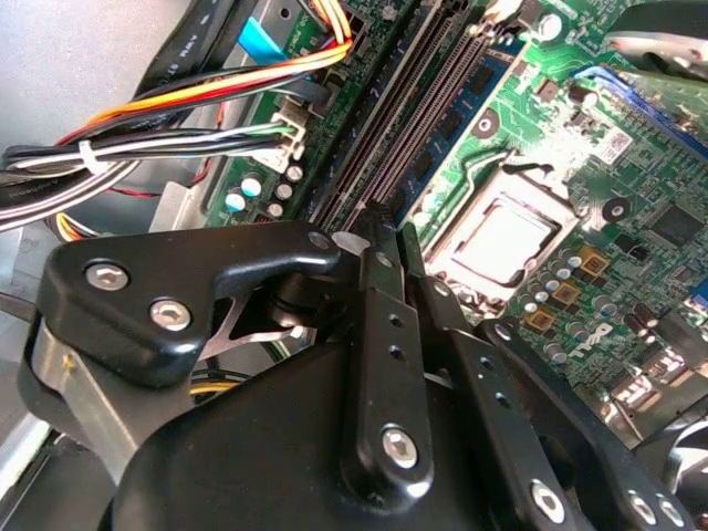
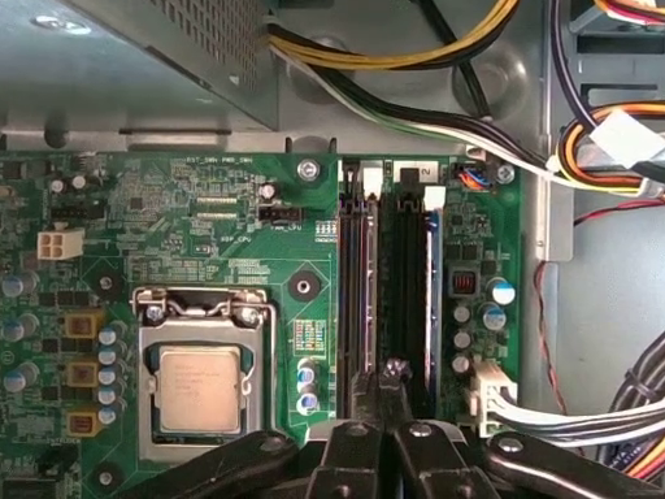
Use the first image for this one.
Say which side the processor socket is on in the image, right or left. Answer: right
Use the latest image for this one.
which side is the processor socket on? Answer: left
